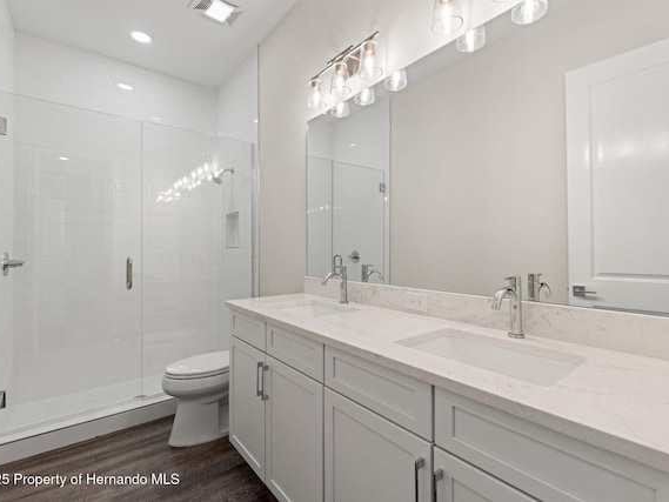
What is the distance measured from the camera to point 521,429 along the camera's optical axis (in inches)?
25.1

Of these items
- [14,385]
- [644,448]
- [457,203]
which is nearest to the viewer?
[644,448]

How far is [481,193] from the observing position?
4.17 ft

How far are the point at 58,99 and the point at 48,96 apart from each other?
5cm

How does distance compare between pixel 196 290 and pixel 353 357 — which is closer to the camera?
pixel 353 357

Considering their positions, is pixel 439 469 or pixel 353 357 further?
pixel 353 357

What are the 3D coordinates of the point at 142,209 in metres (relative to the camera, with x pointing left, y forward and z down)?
(1.58, 2.83, -0.34)

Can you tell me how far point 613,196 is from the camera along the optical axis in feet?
3.10

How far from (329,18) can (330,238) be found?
1306 mm

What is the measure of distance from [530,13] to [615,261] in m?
0.86

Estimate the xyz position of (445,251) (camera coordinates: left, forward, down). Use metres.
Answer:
(-0.46, 1.40, 0.00)

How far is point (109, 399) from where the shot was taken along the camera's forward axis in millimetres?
2403

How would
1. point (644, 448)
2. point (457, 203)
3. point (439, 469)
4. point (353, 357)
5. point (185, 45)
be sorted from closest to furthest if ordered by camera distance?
point (644, 448)
point (439, 469)
point (353, 357)
point (457, 203)
point (185, 45)

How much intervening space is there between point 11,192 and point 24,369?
1202 millimetres

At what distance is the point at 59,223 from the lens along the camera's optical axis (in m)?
2.47

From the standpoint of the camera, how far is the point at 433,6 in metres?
1.41

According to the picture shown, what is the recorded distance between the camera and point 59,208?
8.10 ft

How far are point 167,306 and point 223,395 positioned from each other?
47.3 inches

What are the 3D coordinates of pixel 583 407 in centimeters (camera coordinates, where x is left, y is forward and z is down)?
(-45, 60, 28)

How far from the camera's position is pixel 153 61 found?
292 cm

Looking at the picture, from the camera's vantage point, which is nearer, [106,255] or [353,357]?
[353,357]

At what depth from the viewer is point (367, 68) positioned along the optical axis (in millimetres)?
1662

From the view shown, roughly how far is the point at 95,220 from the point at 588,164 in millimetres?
3059
